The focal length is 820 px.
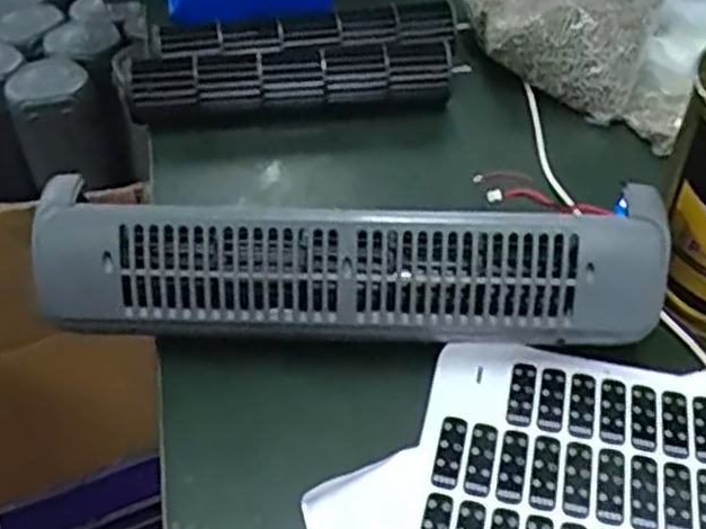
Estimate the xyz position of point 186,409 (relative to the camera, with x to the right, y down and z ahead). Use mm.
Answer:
(-81, 71, 400)

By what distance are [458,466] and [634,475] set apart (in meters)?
0.08

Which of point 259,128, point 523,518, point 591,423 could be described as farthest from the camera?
point 259,128

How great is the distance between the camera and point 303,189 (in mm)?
549

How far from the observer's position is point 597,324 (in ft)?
1.32

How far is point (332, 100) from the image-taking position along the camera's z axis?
0.57m

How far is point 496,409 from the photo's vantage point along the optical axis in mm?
406

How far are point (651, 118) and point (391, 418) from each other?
315 millimetres

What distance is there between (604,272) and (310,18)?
0.33 m

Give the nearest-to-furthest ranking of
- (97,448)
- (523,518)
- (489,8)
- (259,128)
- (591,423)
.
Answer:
(523,518) < (591,423) < (259,128) < (489,8) < (97,448)

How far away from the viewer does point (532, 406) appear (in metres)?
0.41

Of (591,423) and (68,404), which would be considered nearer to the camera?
(591,423)

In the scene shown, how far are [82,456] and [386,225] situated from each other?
823 millimetres

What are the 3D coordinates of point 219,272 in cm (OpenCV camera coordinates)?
(-6.5, 0.4, 40.1)

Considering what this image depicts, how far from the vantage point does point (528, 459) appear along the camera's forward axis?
15.14 inches

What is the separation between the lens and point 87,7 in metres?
0.77

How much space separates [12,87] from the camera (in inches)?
28.93

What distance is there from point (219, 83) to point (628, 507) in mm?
367

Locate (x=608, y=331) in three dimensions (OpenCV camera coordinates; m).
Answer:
(0.126, 0.033, 0.405)

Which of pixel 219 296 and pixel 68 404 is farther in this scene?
pixel 68 404

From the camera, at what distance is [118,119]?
0.83 metres

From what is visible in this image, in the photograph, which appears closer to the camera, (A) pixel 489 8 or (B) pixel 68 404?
(A) pixel 489 8

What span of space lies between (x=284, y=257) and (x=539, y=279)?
4.90 inches
